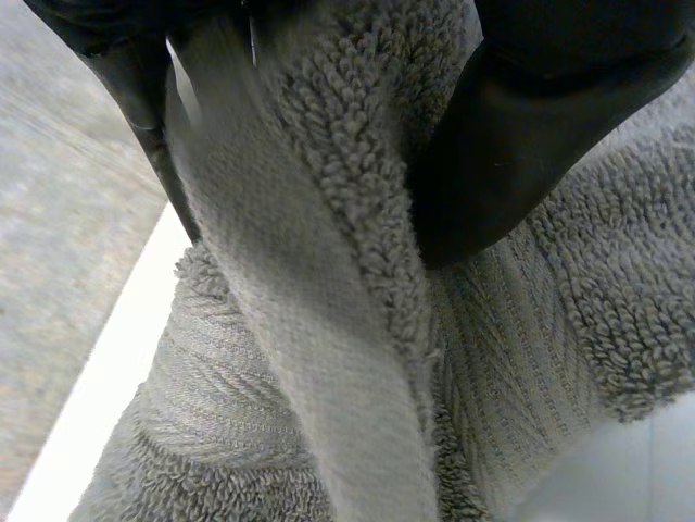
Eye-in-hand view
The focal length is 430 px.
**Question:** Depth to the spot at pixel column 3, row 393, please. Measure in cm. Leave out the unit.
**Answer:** 43.9

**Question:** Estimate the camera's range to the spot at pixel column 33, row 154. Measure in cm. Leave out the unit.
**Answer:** 46.9

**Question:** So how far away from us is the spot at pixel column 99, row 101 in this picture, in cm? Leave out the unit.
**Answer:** 51.7

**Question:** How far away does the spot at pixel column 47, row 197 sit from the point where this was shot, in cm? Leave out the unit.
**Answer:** 47.5

